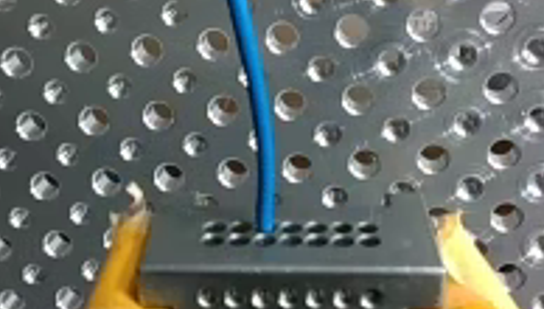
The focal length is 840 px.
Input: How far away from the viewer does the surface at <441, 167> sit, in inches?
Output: 9.9 in
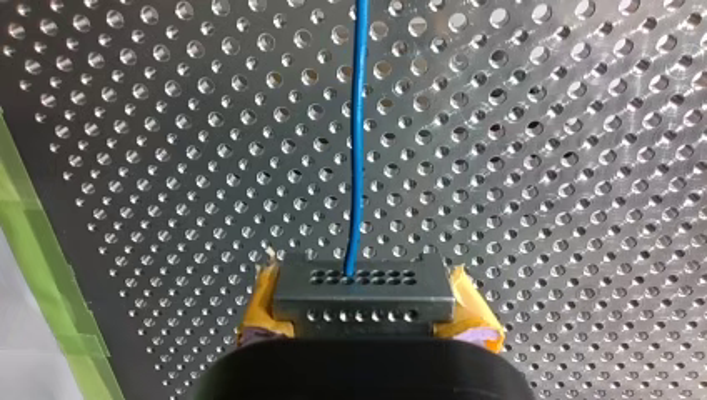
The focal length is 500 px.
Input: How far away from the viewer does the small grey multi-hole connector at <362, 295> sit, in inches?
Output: 4.4 in
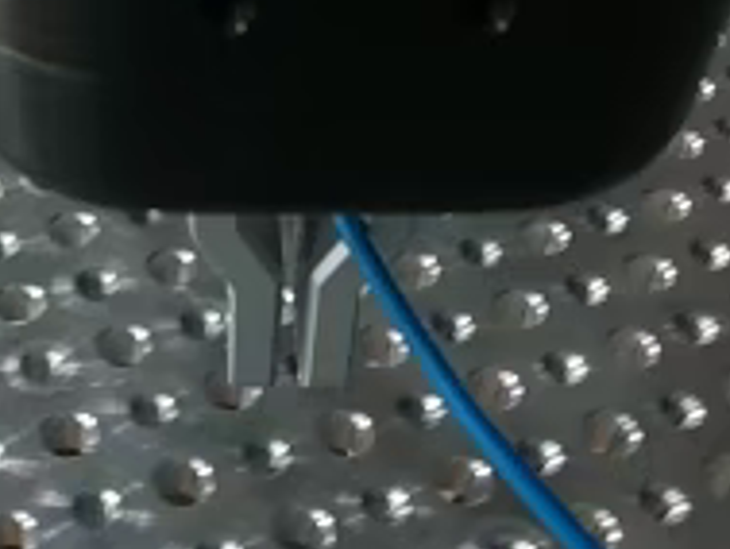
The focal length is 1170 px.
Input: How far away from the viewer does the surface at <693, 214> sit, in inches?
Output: 9.6 in
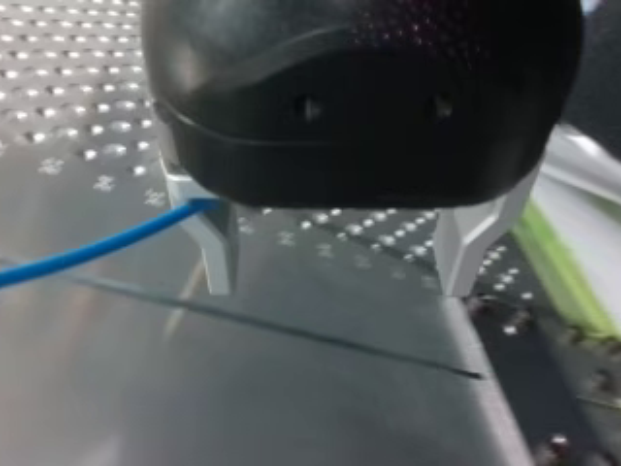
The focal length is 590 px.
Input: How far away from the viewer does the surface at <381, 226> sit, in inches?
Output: 12.2 in
